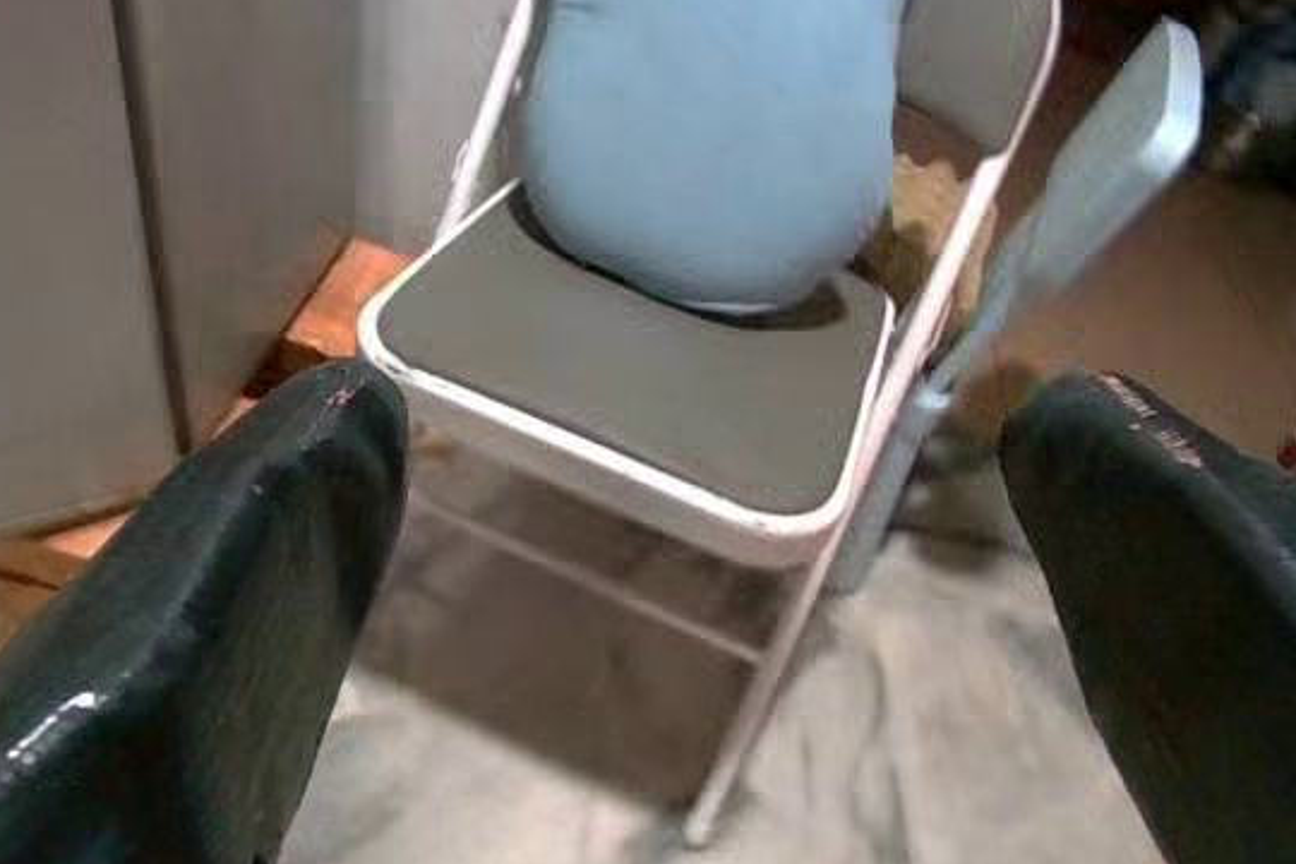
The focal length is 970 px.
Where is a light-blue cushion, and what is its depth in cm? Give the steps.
Pixel: (706, 118)
Edges: (548, 22), (894, 58)
Size in pixels = sqrt((894 - 548)^2 + (58 - 22)^2) = 348 px
Real size: about 27.5 cm
Depth = focal length * real size / size in pixels = 970 * 27.5 / 348 = 76.7 cm
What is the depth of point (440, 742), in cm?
90.1
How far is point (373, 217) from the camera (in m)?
1.147
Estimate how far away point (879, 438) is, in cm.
79.0
